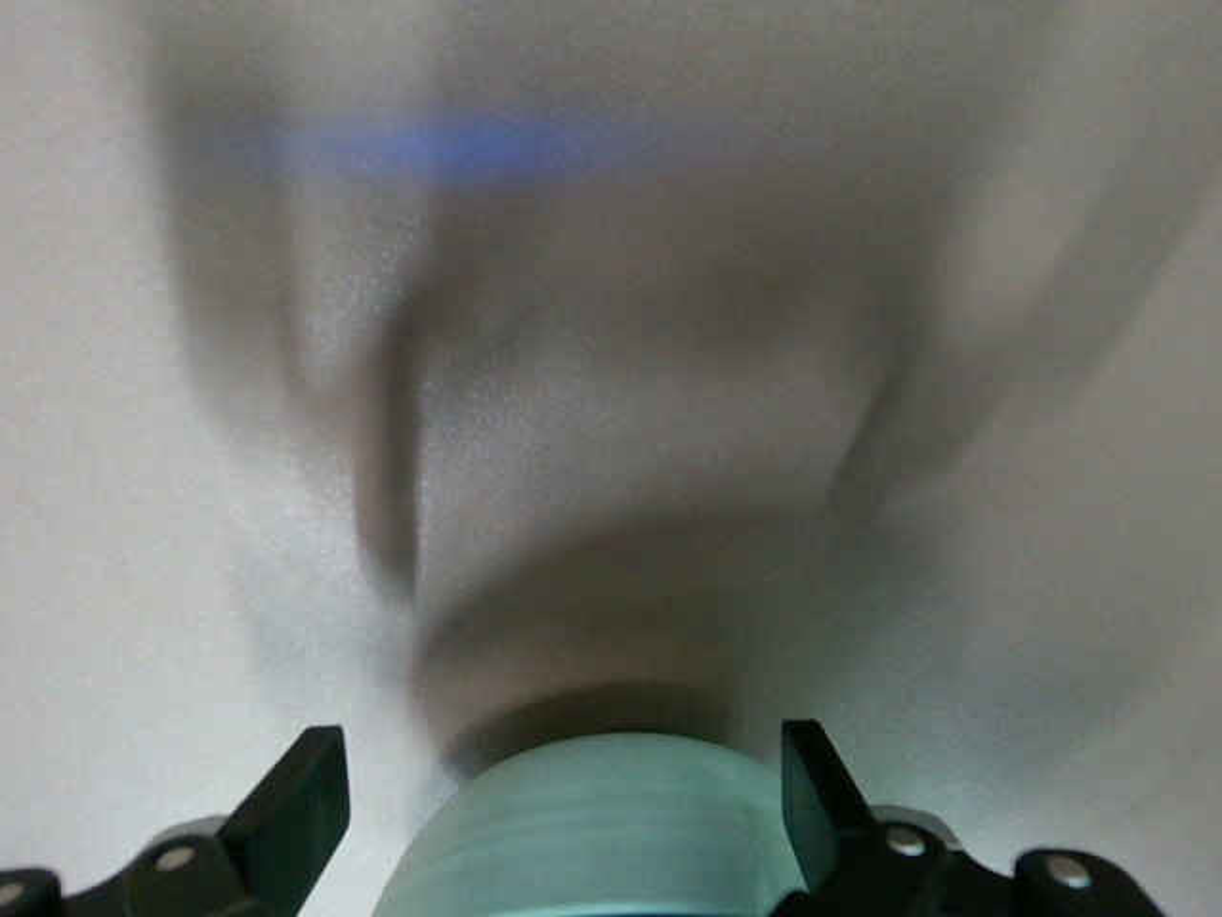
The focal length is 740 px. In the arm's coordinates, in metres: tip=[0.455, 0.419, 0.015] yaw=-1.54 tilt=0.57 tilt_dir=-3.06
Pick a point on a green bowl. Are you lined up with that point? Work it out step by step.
Green bowl: pixel (600, 841)
Spot straight below the gripper: (567, 730)
Error right in the picture ≈ 0.006 m
Error up in the picture ≈ 0.007 m (measured parallel to the ground, though from here the point appears below the landing spot)
Picture right, in the arm's axes = (cos(yaw), sin(yaw)) = (cos(-1.54), sin(-1.54)) = (0.031, -1.000)
Picture up, in the arm's axes = (-sin(yaw), cos(yaw)) = (1.000, 0.031)
Move = error right × picture right + error up × picture up = 0.006 × (0.031, -1.000) + 0.007 × (1.000, 0.031) = (0.007, -0.006) m
Goal = tip + move = (0.455, 0.419) + (0.007, -0.006) = (0.462, 0.413) m
Length of the move = √(0.007² + (-0.006)²) = 0.009 m
Lined up (within 0.02 m)? 0.009 < 0.02, so yes
